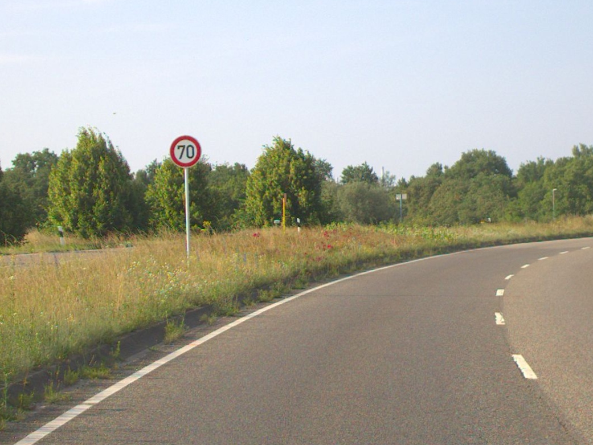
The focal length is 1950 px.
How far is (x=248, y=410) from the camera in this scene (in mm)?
15368

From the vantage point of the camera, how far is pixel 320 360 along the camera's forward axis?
66.9ft

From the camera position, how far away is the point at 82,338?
61.9ft

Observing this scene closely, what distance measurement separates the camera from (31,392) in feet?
50.5

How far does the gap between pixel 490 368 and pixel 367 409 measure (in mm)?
4233

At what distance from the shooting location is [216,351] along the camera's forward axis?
21.6m

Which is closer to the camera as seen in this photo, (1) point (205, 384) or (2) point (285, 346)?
(1) point (205, 384)

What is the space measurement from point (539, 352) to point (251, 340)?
354 cm

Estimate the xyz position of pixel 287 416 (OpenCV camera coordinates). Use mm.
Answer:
(-69, 1475, 14978)

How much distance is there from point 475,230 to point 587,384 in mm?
58207

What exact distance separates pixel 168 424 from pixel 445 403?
110 inches

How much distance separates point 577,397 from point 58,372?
14.8 feet

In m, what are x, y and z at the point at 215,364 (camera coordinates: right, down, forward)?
(-0.82, 1.43, 19.83)

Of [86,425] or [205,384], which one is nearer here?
[86,425]

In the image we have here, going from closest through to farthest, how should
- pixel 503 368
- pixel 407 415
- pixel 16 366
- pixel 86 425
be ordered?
pixel 86 425
pixel 407 415
pixel 16 366
pixel 503 368

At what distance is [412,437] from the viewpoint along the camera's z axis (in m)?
13.7

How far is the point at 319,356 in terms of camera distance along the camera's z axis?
2088cm

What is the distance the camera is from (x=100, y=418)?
14.5m

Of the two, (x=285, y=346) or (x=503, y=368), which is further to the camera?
(x=285, y=346)

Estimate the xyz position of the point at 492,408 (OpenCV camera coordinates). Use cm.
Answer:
(156, 147, 1551)

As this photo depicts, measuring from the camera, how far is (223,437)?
44.5 feet

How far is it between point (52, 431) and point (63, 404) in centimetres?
183

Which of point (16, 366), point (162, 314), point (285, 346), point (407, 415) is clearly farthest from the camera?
point (162, 314)
